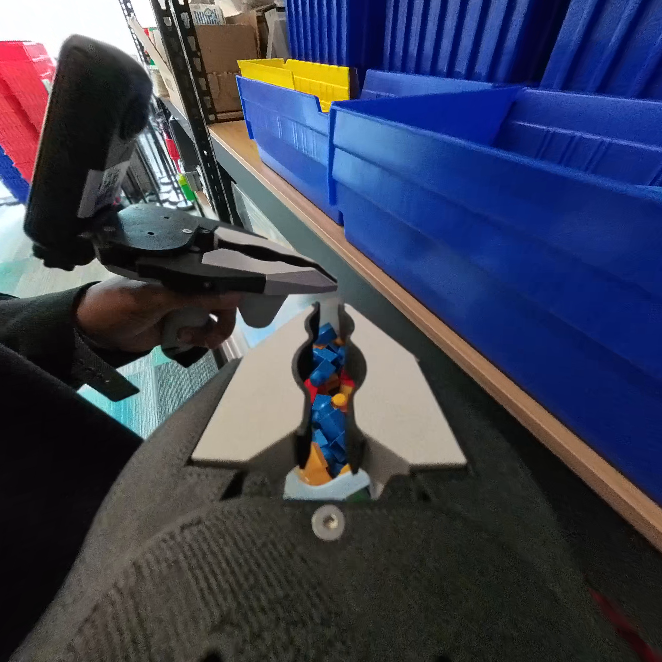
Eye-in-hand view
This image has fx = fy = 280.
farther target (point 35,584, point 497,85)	point 497,85
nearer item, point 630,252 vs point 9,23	point 630,252
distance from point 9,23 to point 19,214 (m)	1.75
